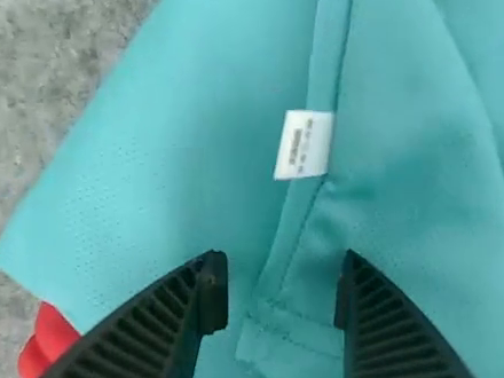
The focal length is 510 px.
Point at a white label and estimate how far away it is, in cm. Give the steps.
Pixel: (305, 148)
Endpoints: (281, 142), (329, 149)
Size in pixels = √((329 − 281)² + (149 − 142)²) = 49 px
Actual size ≈ 1.3 cm
Distance = focal length × actual size ÷ size in pixels = 510 × 1.3 ÷ 49 = 13.5 cm
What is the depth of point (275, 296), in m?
0.14
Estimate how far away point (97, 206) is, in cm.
13.2
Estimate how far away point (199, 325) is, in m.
0.12
